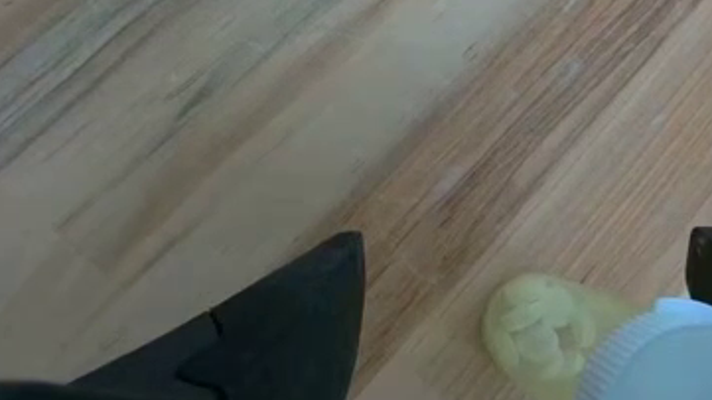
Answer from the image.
Q1. What's the distance to point (x=194, y=62) from the camera position (inches)? Answer in JSON.
A1. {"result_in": 4.7}

Q2. From where this photo was taken, how far away is point (x=434, y=387) (inches)? Answer in JSON.
A2. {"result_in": 5.1}

Q3. depth of point (x=545, y=371)
(in inches) Answer in JSON.
A3. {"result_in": 4.9}

